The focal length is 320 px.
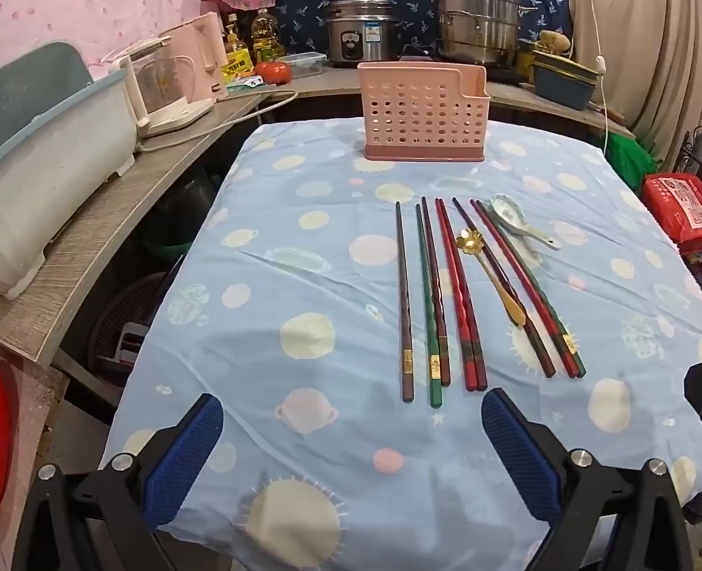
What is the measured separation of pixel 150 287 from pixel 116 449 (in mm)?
492

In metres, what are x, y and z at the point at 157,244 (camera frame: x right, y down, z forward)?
(-0.454, -0.102, 0.644)

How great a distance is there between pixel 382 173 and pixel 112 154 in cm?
43.0

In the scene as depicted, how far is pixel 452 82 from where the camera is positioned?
0.348m

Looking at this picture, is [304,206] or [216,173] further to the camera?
[216,173]

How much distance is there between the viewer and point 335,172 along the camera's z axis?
433mm

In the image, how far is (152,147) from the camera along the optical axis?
0.486 metres

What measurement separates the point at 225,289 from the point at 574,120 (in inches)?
36.70

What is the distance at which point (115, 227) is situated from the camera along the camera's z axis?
300 mm

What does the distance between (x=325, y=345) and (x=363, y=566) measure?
166mm

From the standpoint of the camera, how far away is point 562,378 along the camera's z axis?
0.202 meters

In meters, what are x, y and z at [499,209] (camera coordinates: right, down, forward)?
(0.176, -0.091, 0.340)

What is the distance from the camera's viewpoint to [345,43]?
31.82 inches

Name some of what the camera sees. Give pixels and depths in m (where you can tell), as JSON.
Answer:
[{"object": "wooden counter", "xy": [91, 233], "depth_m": 0.301}, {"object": "white dish rack", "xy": [34, 171]}]

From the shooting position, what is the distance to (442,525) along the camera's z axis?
14.8 cm

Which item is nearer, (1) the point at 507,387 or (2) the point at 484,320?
(1) the point at 507,387

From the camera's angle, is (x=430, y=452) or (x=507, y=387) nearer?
(x=430, y=452)

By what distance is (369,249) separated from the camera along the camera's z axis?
0.316m
